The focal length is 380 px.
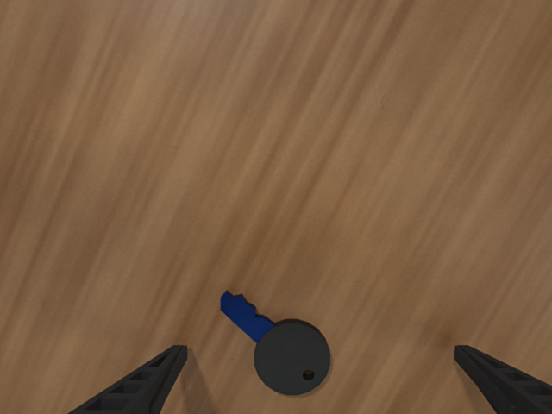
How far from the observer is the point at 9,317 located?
0.431 feet

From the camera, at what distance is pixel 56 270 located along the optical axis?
12.9 cm

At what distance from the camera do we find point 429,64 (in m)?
0.118

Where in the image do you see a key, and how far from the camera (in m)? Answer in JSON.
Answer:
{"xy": [281, 348], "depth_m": 0.127}

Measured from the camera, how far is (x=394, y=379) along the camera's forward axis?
0.433ft

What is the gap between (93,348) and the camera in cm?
13.2

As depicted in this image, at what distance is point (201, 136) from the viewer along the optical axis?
0.401ft

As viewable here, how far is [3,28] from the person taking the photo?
0.390 ft

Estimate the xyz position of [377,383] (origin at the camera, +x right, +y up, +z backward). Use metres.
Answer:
(0.035, -0.061, -0.132)

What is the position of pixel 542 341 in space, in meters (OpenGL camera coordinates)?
(0.090, -0.046, -0.130)

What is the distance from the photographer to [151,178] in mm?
124
